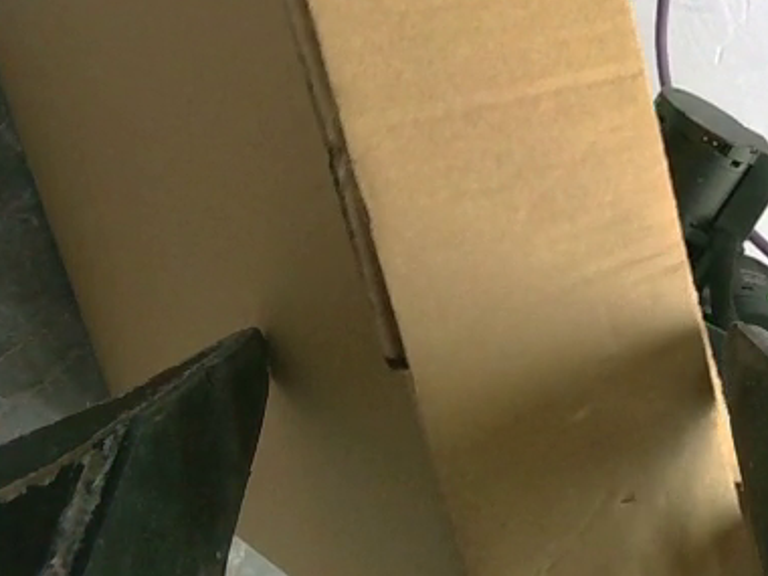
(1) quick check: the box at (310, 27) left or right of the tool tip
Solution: Left
